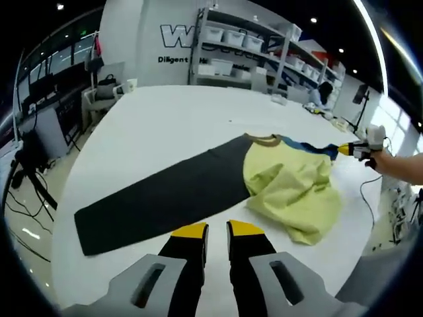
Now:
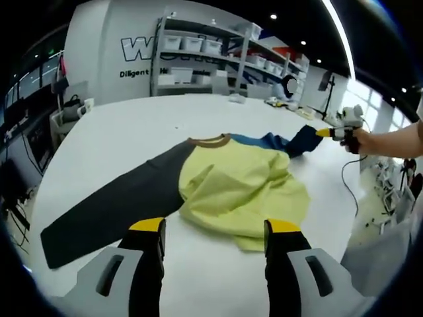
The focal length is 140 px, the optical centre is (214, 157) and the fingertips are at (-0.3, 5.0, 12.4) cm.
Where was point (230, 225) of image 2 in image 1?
[289, 218]
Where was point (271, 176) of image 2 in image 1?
[317, 180]
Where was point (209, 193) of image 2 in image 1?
[277, 188]
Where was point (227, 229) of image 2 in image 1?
[287, 221]
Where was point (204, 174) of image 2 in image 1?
[273, 171]
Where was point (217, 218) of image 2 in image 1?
[279, 211]
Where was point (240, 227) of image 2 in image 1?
[296, 221]
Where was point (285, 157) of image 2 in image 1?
[328, 166]
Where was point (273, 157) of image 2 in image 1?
[319, 164]
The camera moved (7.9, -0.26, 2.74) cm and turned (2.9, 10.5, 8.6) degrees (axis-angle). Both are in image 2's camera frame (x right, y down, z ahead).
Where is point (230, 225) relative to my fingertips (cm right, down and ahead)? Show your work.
In image 1: (289, 218)
Lens distortion: too large to triangulate
Depth ≈ 17.9 cm
Right of the camera ≈ 2.3 cm
Down from the camera ≈ 9.5 cm
Offset = (right, down, depth) - fingertips = (2.3, 9.5, 17.9) - (-0.3, 5.0, 12.4) = (2.6, 4.5, 5.5) cm
Between the fingers? no
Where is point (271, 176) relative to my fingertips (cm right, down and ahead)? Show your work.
In image 1: (317, 180)
Lens distortion: too large to triangulate
Depth ≈ 27.9 cm
Right of the camera ≈ 12.2 cm
Down from the camera ≈ 3.9 cm
Offset = (right, down, depth) - fingertips = (12.2, 3.9, 27.9) - (-0.3, 5.0, 12.4) = (12.5, -1.1, 15.5) cm
Between the fingers? no
